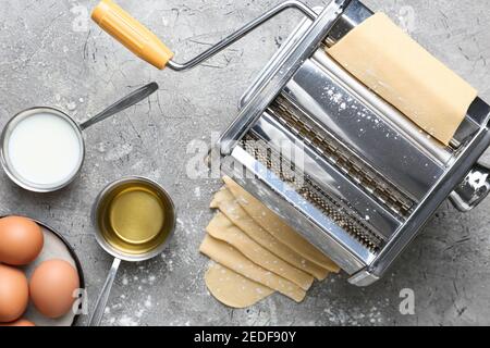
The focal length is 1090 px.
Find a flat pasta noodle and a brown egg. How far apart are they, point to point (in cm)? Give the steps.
Flat pasta noodle: at (405, 75), depth ≈ 95.6 cm
Brown egg: at (53, 287), depth ≈ 105.3 cm
Offset in the image plane ≈ 37.9 cm
Depth offset = 105.3 - 95.6 = 9.7 cm
Distance = √(offset in the image plane² + depth offset²) = √(37.9² + 9.7²) = 39.1 cm
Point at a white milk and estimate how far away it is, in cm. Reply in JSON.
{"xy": [45, 149], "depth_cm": 109.4}
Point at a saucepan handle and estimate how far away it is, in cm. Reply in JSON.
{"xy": [122, 104], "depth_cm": 110.1}
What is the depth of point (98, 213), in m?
1.09
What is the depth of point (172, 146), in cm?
112.1
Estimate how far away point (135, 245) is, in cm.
110.1
